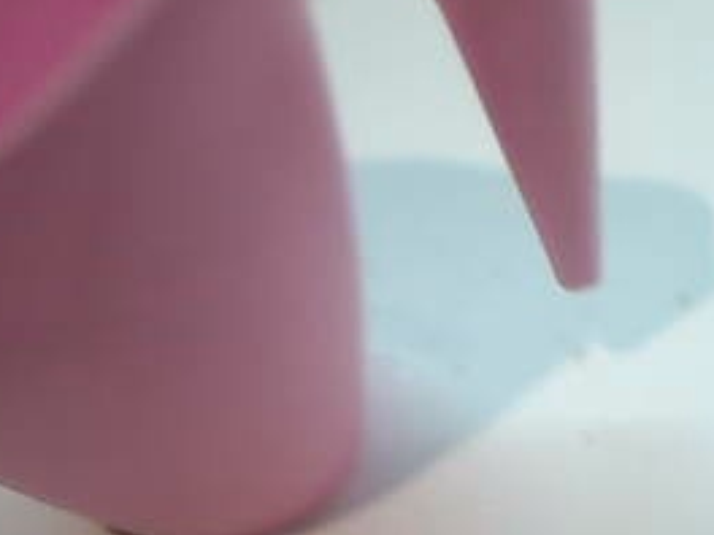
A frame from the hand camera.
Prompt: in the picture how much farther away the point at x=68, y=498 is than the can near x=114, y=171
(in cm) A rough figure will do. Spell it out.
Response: ten centimetres

